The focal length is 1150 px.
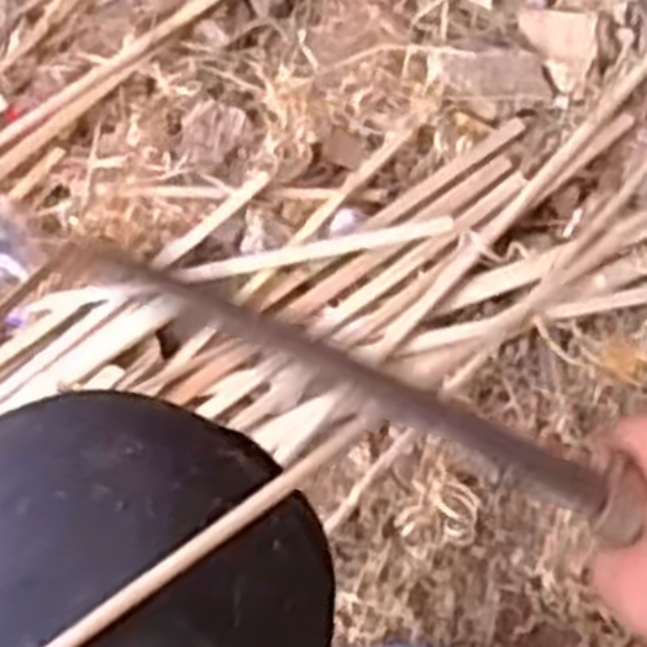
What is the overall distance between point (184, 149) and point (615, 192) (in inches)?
14.60

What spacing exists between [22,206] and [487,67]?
0.412m

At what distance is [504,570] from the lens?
833mm

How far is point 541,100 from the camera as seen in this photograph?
990mm

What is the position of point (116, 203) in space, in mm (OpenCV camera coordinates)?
(-172, -101, 976)

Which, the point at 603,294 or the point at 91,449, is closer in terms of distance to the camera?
the point at 91,449

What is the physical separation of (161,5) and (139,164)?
0.199m

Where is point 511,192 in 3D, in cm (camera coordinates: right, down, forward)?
(15.4, -10.7, 92.4)

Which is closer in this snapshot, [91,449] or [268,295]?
[91,449]

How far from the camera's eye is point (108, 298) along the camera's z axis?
0.946 metres

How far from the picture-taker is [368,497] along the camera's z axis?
0.857 m

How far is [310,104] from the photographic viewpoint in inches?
39.08

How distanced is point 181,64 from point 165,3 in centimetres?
9.1

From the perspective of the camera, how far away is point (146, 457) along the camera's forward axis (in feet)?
1.446

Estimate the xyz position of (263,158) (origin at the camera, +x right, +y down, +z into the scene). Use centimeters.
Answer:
(-5.1, -14.2, 98.8)

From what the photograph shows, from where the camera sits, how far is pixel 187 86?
1.037 metres

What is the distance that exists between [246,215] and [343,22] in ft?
0.763

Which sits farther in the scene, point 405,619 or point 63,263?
point 63,263

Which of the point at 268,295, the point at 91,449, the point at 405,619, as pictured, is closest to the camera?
the point at 91,449

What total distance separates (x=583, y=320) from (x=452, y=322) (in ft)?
0.339

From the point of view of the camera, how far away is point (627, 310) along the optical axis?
89.1 centimetres

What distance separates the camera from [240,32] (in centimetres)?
106.6

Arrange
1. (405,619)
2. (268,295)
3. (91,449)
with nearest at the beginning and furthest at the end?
(91,449) → (405,619) → (268,295)
